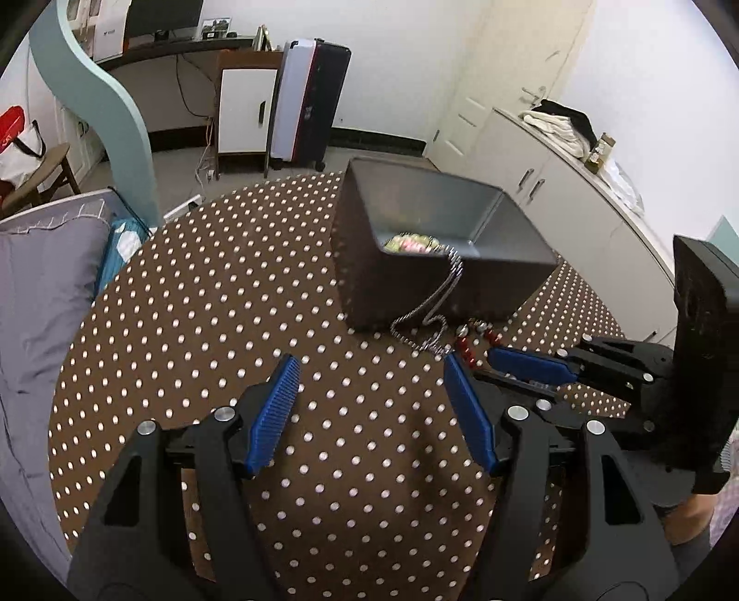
When you look at this photo, can you tell me which of the two, point (177,381) or point (294,125), is positioned farther away from the camera that took it? Reply in plain English. The farther one is point (294,125).
Give me the range from the camera to point (254,208). [centimeters] Reply in plain English. Approximately 21.7 cm.
What's the distance from my viewpoint to point (267,195) (centimeters)? Reply in plain English. Maybe 23.3 cm.
Now determine: point (142,237) or point (334,60), which is farther from the camera? Reply in plain English. Point (334,60) is the farther one.
Give an estimate of the distance between point (142,237) and point (254,208). [centimeters] Reply in plain English. My estimate is 48.6 cm.
